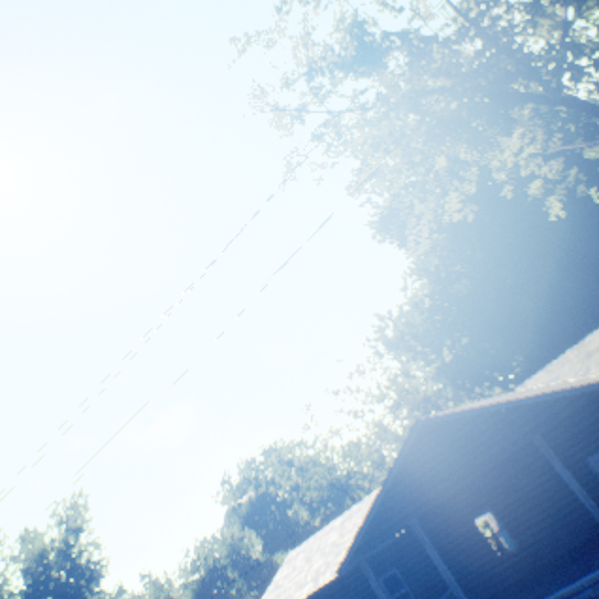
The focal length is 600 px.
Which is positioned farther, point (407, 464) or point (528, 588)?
point (528, 588)

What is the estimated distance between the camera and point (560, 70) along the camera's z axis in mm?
15832

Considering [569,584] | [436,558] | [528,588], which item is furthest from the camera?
[528,588]

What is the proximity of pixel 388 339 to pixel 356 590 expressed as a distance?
1905 cm

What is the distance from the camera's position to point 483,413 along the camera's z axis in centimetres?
2020

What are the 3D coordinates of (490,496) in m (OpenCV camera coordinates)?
(7.03, 7.14, 25.12)

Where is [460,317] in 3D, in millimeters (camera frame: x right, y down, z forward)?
(10631, 776, 42855)

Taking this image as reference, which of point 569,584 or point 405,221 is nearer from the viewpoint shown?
point 569,584

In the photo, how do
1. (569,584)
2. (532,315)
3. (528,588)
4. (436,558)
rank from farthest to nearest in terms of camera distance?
(532,315) → (528,588) → (436,558) → (569,584)

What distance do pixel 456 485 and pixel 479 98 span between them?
12.2 m

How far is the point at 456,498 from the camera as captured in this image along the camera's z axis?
2581cm

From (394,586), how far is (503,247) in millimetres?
20897

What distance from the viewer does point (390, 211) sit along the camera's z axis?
166 ft

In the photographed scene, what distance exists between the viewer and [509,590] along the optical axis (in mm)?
24778

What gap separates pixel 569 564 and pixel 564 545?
0.57 m

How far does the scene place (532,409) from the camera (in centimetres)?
1943

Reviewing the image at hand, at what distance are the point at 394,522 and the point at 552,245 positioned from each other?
28.1 m

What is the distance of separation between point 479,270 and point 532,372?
8.52 meters

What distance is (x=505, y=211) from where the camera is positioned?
4286 cm

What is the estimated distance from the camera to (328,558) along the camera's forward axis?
29.8 m

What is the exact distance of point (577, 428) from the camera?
23.5m

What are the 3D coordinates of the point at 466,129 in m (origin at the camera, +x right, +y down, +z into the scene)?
(5.25, -5.60, 19.38)

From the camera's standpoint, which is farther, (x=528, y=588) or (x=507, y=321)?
(x=507, y=321)
